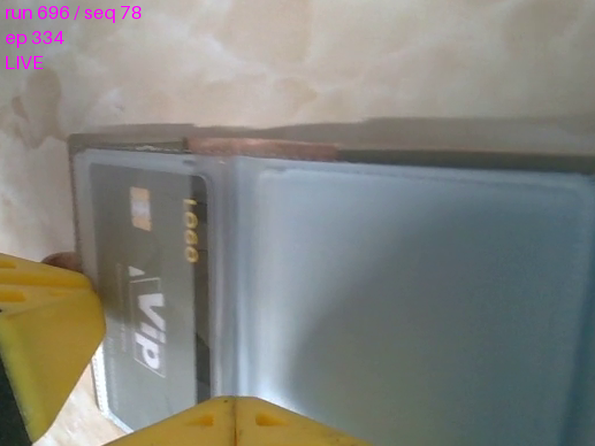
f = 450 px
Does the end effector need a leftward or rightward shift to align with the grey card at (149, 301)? left
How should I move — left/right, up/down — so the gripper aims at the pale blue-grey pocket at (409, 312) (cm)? right 3.1; up 2.6
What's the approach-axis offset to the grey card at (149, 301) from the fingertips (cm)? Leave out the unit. 4.4
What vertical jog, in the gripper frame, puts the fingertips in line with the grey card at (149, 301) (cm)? up 0.1
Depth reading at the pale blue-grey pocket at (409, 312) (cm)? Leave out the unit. 8.3
